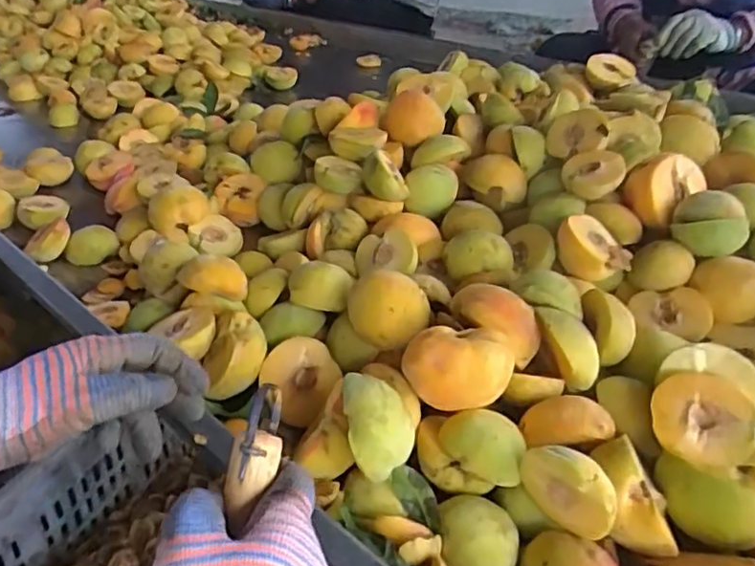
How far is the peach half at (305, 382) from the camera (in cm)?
53.0
